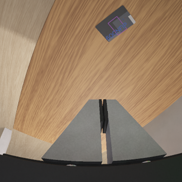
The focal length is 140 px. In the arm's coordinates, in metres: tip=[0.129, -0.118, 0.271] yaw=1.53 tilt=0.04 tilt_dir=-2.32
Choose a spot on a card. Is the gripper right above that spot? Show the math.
Card: pixel (115, 23)
Going straight down, the gripper lands at: (96, 20)
Error right in the image ≈ 0.045 m
Error up in the image ≈ -0.005 m
Image right, in the arm's axes = (cos(yaw), sin(yaw)) = (cos(1.53), sin(1.53)) = (0.041, 0.999)
Image up, in the arm's axes = (-sin(yaw), cos(yaw)) = (-0.999, 0.041)
Move = error right * image right + error up * image up = 0.045 * (0.041, 0.999) + (-0.005) * (-0.999, 0.041) = (0.007, 0.045) m
New position = tip + move = (0.129, -0.118) + (0.007, 0.045) = (0.136, -0.073) m
Distance to move = sqrt(0.007^2 + 0.045^2) = 0.046 m
Lined up (within 0.02 m)? 0.046 >= 0.02, so no
